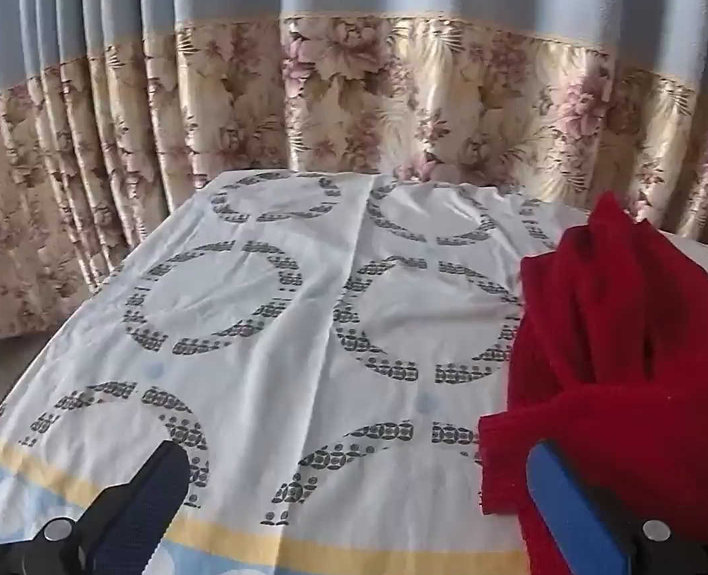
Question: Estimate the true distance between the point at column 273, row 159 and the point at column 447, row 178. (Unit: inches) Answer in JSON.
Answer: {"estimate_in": 14}

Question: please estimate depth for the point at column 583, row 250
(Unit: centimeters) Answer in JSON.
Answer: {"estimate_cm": 33}

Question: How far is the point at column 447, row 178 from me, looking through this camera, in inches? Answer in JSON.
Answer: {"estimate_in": 26}

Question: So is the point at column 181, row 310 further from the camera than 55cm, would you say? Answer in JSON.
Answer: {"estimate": false}

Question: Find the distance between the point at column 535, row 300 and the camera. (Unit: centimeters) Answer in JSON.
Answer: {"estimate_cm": 30}

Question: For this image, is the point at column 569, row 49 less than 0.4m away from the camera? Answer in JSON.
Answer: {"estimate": false}

